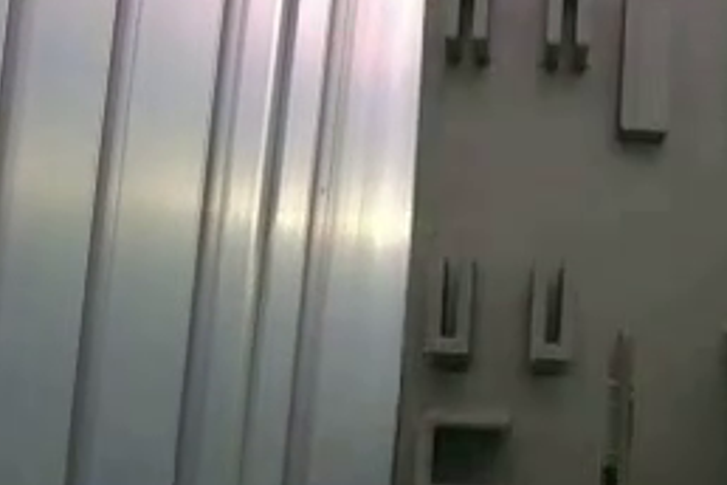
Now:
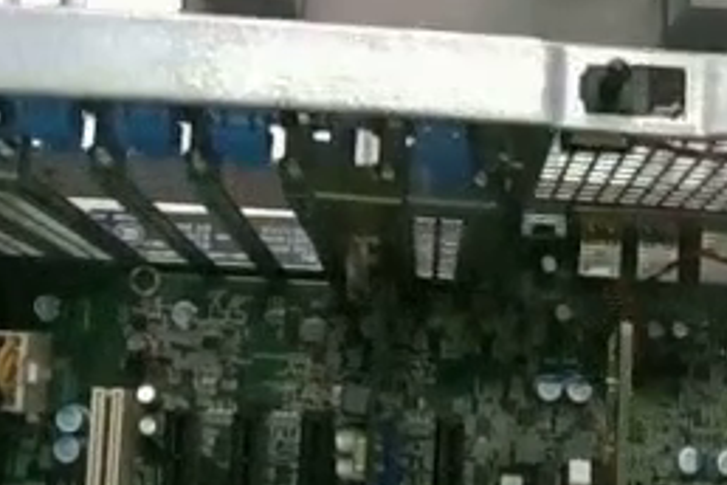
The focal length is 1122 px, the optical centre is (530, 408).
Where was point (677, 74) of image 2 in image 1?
out of view
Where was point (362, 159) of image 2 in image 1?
out of view
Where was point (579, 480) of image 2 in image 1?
out of view
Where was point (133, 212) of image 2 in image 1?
out of view
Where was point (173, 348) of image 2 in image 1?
out of view
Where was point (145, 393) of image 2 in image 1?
out of view
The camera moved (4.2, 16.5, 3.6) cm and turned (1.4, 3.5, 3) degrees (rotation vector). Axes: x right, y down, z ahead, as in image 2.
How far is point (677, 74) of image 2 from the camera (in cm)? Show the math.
Match in image 1: out of view, so can't triangulate
Estimated depth ≈ 20.9 cm
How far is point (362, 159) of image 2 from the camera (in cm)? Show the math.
Match in image 1: out of view, so can't triangulate
Estimated depth ≈ 24.3 cm
